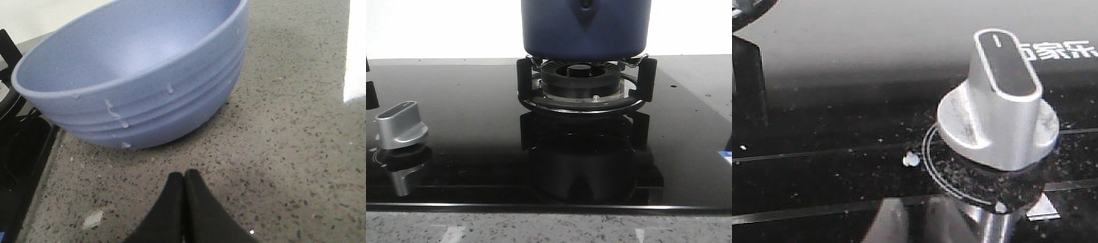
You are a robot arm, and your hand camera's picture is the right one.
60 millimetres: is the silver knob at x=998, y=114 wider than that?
No
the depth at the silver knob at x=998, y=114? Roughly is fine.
About 0.16 metres
